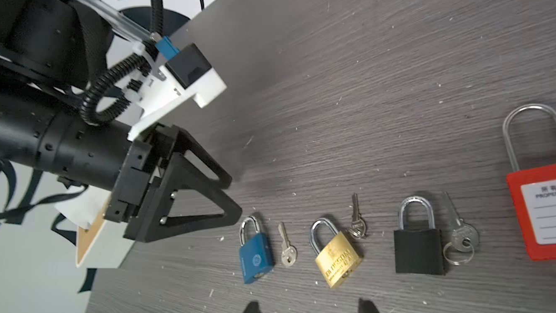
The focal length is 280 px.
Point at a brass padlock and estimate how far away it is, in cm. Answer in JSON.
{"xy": [338, 260], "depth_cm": 22.7}
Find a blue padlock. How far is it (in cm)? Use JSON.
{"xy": [255, 250], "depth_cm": 28.4}
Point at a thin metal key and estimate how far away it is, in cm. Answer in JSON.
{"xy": [463, 232], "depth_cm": 18.6}
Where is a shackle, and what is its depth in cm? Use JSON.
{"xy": [541, 107], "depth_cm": 17.2}
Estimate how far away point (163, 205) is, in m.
0.22
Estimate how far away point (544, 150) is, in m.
0.17
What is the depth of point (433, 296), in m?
0.19
